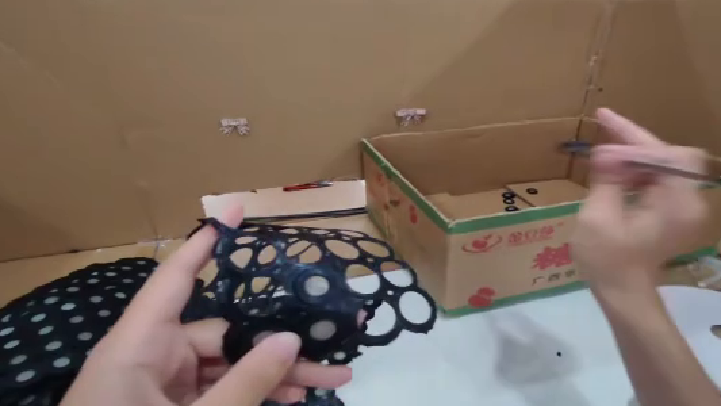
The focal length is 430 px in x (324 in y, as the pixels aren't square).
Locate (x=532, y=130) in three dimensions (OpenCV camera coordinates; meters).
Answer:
(0.294, -0.163, 0.700)

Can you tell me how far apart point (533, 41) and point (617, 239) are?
1.683 ft

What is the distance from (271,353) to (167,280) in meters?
0.052

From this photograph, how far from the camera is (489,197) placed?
722 mm

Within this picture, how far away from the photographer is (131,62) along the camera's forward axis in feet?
1.637

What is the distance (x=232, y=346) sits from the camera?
18.3 cm

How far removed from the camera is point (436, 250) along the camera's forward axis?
0.455 m

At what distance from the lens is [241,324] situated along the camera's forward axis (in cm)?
18.3

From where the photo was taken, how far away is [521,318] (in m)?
0.494

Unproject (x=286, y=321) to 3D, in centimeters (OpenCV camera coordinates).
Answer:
(-2.9, 6.2, 18.8)

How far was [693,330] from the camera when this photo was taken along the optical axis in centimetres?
45.8

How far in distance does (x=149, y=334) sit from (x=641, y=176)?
238 millimetres

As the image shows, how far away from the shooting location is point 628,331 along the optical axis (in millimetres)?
255

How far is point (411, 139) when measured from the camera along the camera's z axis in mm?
653

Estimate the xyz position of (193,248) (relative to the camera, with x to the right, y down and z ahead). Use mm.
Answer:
(-65, 23, 184)
